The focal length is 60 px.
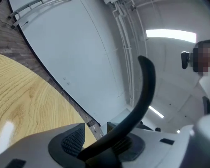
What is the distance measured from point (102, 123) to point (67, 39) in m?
5.373

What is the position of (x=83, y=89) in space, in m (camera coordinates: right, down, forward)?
(-0.887, 0.229, 2.524)

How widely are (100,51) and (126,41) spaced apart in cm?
100.8

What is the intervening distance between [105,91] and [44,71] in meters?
2.726

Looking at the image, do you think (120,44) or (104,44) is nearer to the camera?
(104,44)

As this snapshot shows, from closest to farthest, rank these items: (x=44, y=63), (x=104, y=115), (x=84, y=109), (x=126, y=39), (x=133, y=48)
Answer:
(x=44, y=63), (x=126, y=39), (x=133, y=48), (x=84, y=109), (x=104, y=115)

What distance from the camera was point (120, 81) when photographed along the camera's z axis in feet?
11.267

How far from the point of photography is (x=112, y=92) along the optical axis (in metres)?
3.480

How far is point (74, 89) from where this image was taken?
2.302m

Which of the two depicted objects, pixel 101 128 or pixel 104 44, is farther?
pixel 101 128

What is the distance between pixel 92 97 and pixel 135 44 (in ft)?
9.741

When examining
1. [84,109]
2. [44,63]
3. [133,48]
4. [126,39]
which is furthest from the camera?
[84,109]

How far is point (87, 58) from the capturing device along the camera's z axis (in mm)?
2139

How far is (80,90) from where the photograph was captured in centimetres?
246.3

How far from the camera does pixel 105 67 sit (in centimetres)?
266.6

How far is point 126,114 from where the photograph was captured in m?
4.076

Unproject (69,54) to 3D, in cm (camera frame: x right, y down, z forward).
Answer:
(-112.1, -100.8, 178.2)

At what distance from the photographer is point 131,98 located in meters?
3.970

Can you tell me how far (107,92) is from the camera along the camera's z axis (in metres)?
3.243

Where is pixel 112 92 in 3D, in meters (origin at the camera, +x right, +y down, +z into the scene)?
(0.445, 0.494, 3.488)

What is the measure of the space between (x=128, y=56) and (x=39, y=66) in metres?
3.175

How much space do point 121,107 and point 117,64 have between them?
3290 mm

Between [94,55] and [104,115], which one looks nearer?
[94,55]
